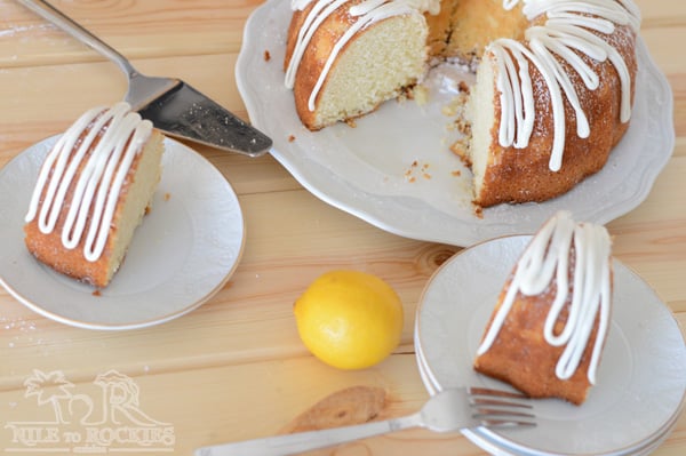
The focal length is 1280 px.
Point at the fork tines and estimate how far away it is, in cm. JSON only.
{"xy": [500, 408], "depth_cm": 79.3}
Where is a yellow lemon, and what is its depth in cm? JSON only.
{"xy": [349, 319], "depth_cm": 82.1}
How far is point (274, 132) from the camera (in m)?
1.014
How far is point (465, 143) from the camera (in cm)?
104.8
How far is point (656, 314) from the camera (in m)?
0.854
